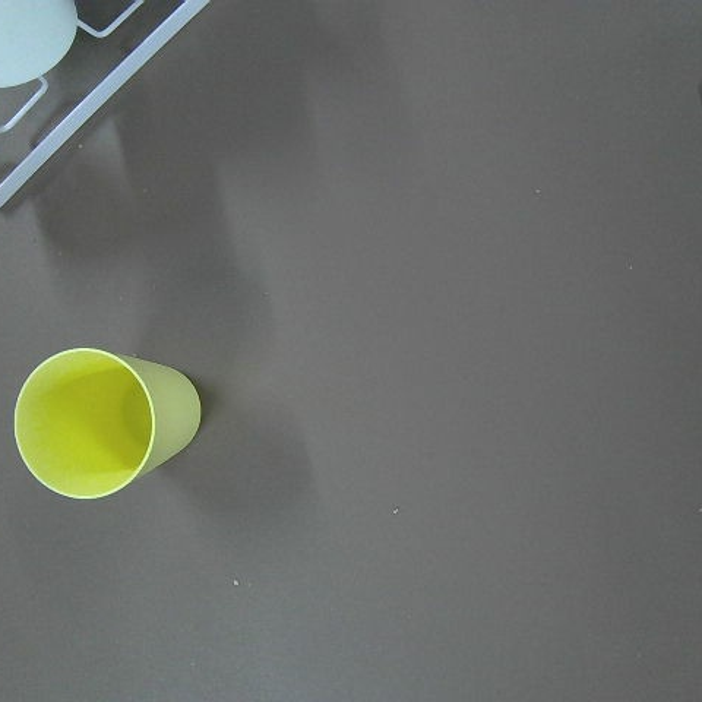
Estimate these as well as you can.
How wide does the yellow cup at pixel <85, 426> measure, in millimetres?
87 millimetres
